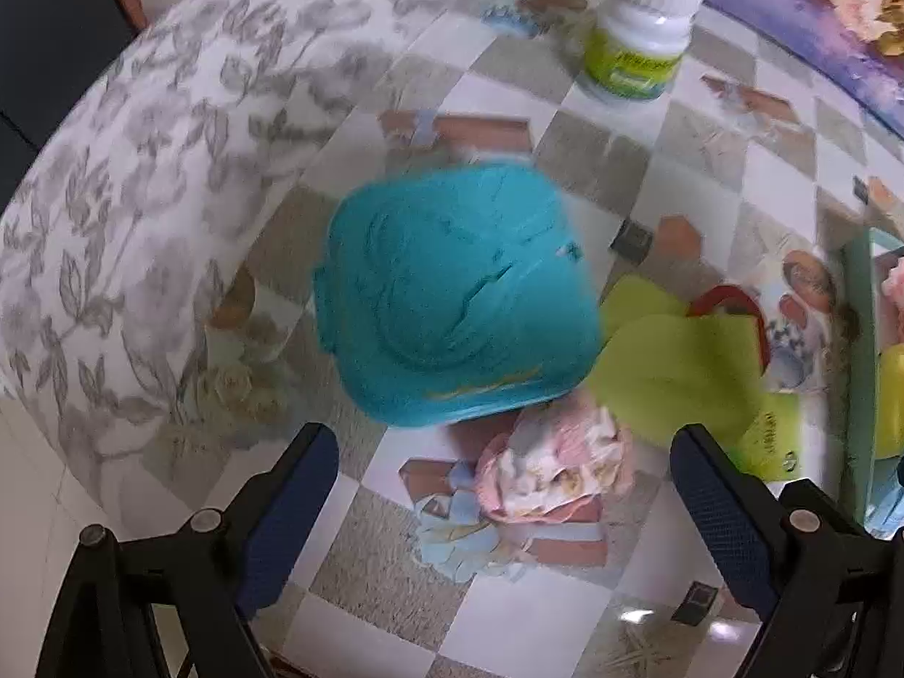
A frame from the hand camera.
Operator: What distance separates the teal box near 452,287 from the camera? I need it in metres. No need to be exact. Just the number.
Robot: 0.13
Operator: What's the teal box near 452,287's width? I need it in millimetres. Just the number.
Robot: 86
